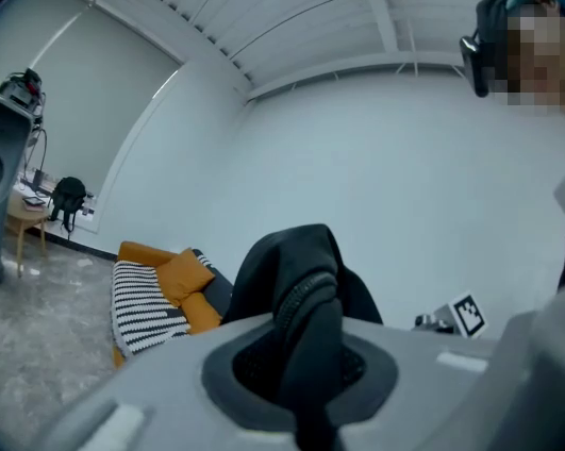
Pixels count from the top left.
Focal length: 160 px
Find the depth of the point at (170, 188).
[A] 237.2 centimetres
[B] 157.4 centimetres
B
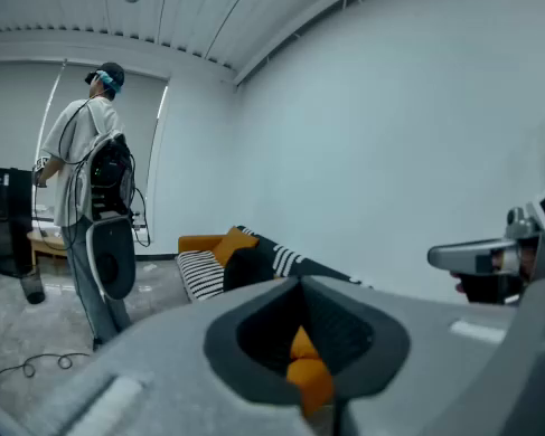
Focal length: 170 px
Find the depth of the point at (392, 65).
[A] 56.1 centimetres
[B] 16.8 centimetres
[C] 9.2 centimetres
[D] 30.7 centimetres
A
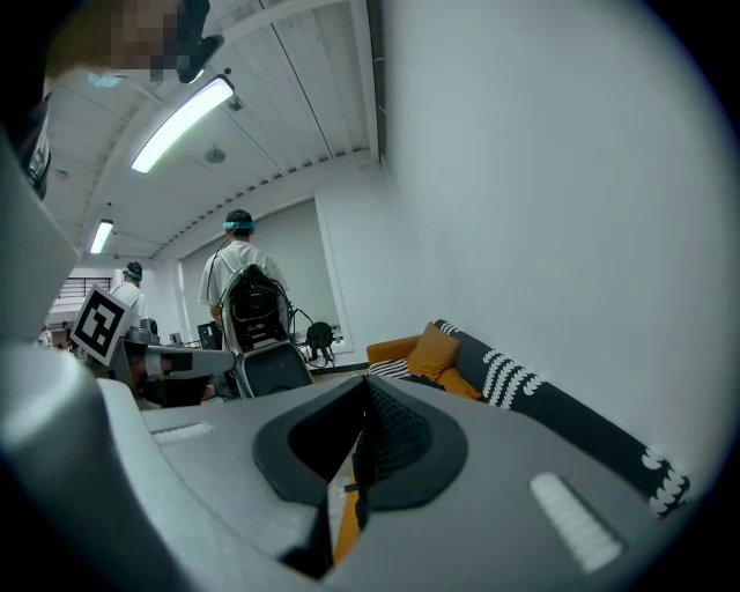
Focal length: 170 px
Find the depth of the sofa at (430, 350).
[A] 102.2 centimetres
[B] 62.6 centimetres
A
